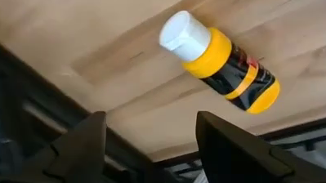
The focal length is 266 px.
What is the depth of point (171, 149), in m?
0.316
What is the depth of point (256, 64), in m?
0.185
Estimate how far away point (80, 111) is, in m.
0.261
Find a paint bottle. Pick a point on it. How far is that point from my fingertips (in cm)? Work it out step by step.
Where the fingertips would meet: pixel (153, 121), depth ≈ 11.0 cm
Paint bottle: pixel (221, 64), depth ≈ 17.3 cm
Ahead = object depth - fingertip depth = 17.3 - 11.0 = 6.3 cm
Right of the fingertips ≈ 5.0 cm
Down from the fingertips ≈ -2.6 cm
Distance = √(ahead² + right² + down²) = √(6.3² + 5.0² + (-2.6)²) = 8.5 cm
